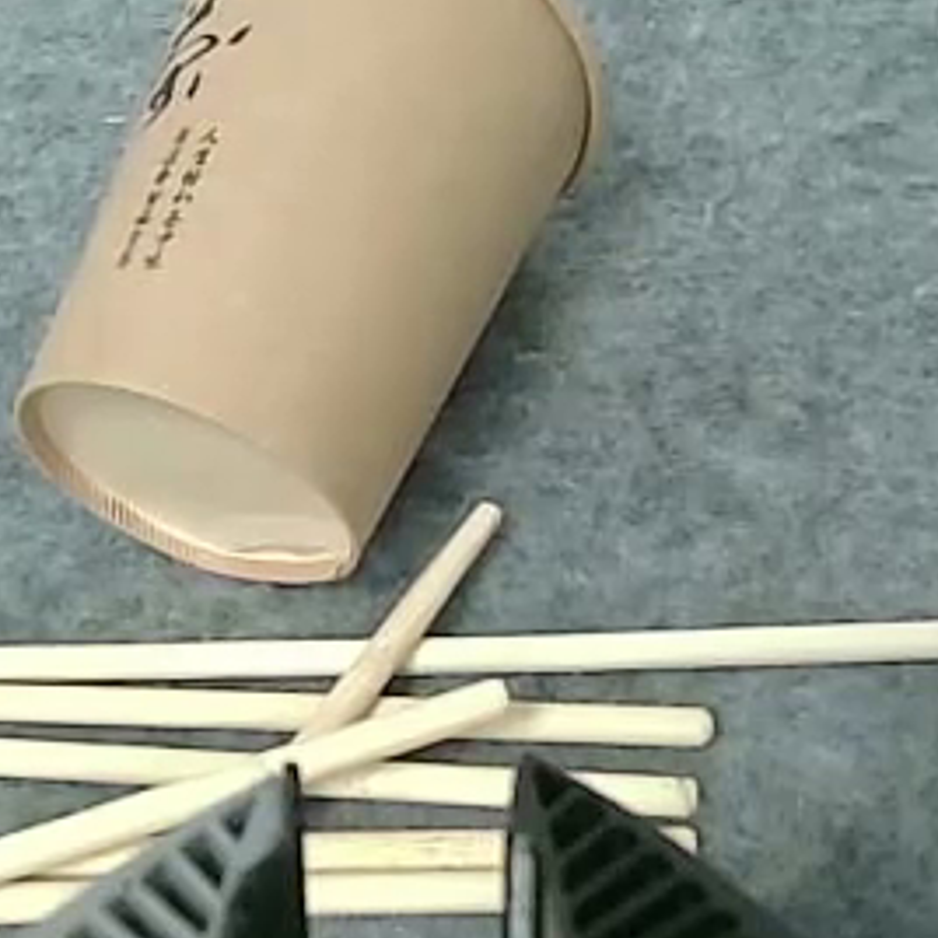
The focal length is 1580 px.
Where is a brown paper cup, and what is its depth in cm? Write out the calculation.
Position in the image: (355, 138)
Edges: (132, 138), (489, 316)
Span in the image = √((489 - 132)² + (316 - 138)²) = 399 px
True span ≈ 5.5 cm
Depth = focal length · true span / span in the image = 1580 · 5.5 / 399 = 21.8 cm
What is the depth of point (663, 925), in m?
0.107
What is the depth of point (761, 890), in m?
0.201
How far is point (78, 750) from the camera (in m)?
0.218
